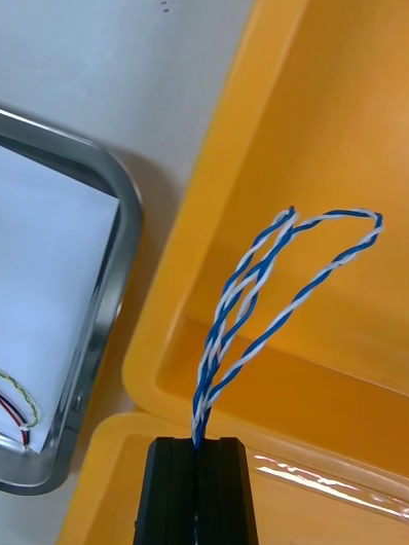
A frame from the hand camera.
pixel (262, 126) z-depth ... 20.6 cm.
closest to lens, pixel (96, 405) or pixel (196, 19) ... Pixel (196, 19).
pixel (280, 212) distance from lens ... 22.3 cm.
pixel (371, 290) z-depth ... 23.8 cm.
pixel (4, 210) camera distance ... 23.2 cm.
depth reading for pixel (302, 375) ... 24.5 cm.
